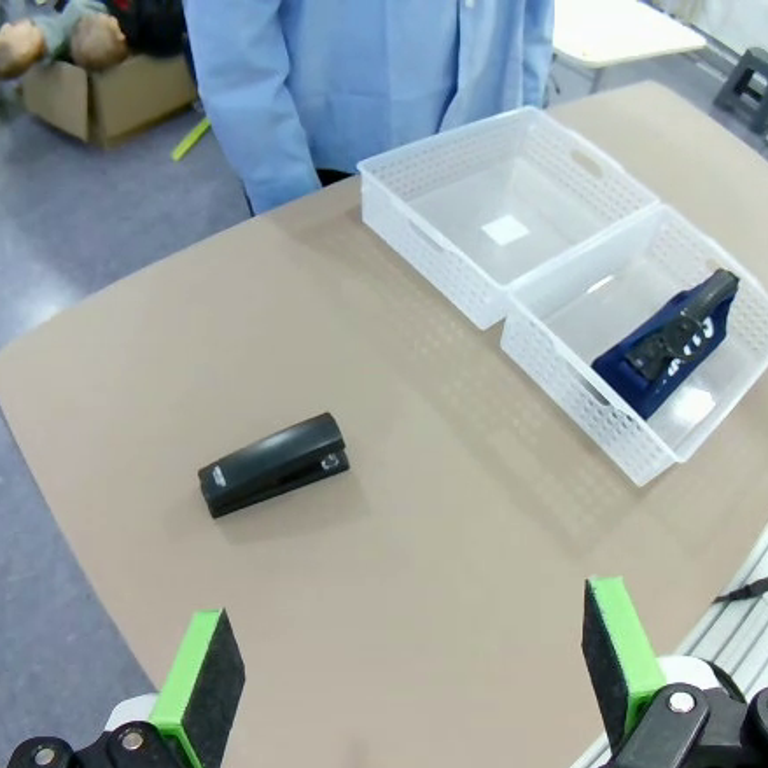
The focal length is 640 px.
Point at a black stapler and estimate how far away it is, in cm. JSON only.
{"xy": [298, 455], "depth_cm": 47.8}
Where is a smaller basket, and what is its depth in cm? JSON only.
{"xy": [597, 293], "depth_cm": 66.2}
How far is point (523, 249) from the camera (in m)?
0.683
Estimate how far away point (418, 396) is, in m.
0.571
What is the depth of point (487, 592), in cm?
48.3
